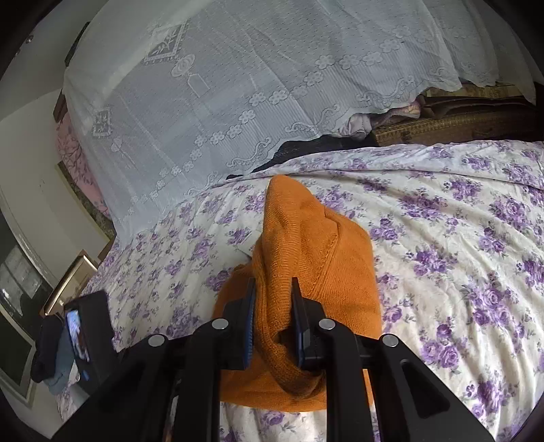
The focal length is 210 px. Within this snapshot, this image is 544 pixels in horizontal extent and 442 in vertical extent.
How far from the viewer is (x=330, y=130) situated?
0.500m

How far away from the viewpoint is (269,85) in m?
0.465

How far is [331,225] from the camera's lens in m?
0.148

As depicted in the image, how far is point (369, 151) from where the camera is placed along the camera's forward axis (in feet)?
1.181

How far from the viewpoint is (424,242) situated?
204mm

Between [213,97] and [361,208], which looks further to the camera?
[213,97]

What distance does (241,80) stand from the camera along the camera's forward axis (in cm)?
46.5

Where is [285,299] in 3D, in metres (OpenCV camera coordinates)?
(0.006, 0.034, 0.100)

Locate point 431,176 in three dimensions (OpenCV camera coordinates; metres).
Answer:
(0.243, -0.084, 0.246)

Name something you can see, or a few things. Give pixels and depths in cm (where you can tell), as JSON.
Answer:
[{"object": "orange knit", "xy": [316, 258], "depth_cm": 12.7}, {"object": "bed", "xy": [458, 238]}]

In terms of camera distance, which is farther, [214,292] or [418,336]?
[214,292]

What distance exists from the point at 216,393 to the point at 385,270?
0.217m

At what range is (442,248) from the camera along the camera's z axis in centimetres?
18.4

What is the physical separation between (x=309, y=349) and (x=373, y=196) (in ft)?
0.946

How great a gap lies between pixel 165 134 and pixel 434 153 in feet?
2.459

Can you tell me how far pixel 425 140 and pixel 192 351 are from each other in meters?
0.601

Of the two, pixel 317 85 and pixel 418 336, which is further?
pixel 317 85

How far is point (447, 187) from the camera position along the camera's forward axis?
22.0 centimetres
